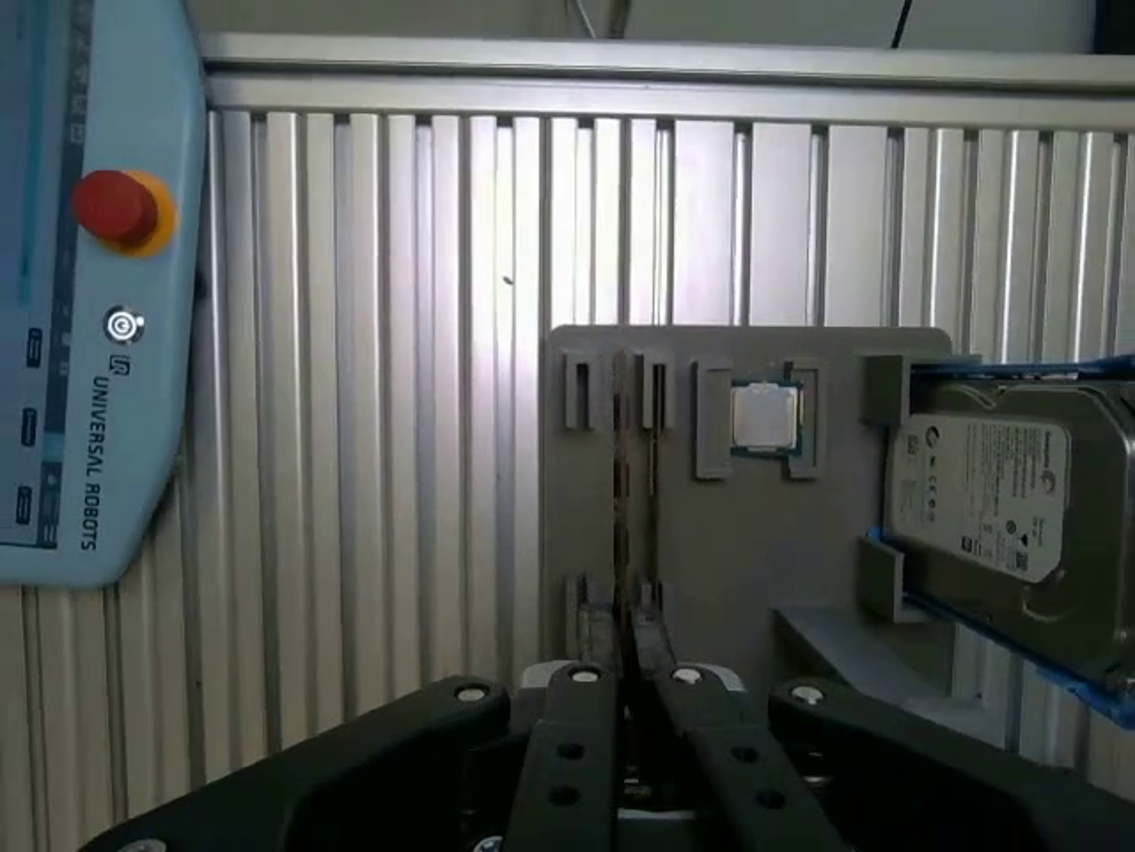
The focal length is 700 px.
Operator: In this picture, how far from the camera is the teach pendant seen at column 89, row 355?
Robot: 31.2 cm
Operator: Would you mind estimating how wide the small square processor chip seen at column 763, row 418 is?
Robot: 3.1 cm
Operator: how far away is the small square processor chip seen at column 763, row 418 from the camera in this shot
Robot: 34.3 cm
